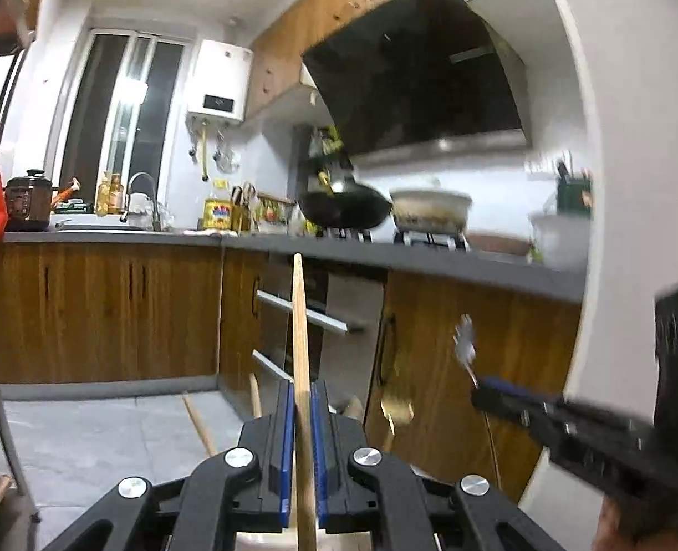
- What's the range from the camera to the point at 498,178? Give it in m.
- 1.062 metres
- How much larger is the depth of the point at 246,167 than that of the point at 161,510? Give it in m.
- 1.965 metres
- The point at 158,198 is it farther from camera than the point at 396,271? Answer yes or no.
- Yes
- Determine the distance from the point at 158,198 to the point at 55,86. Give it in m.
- 1.011 metres
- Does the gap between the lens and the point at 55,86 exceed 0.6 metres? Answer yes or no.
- Yes
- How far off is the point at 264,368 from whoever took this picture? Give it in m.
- 1.159 metres
